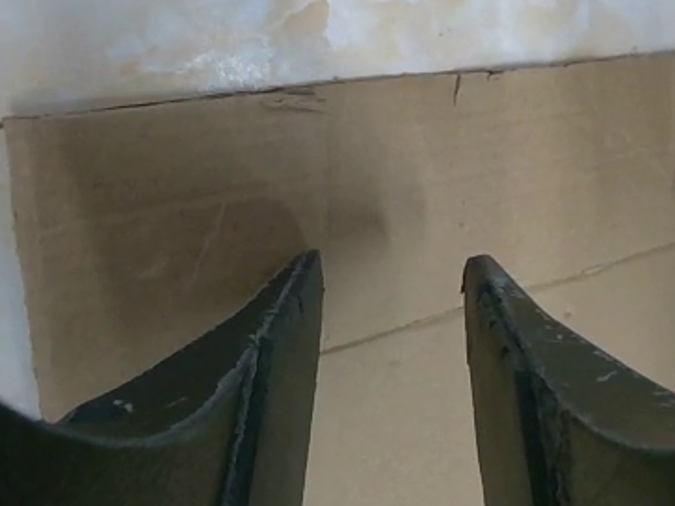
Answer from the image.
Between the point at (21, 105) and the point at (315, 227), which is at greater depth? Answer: The point at (315, 227).
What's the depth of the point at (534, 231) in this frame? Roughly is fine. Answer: Approx. 19 centimeters.
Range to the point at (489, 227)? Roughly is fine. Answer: Approx. 18 centimeters.
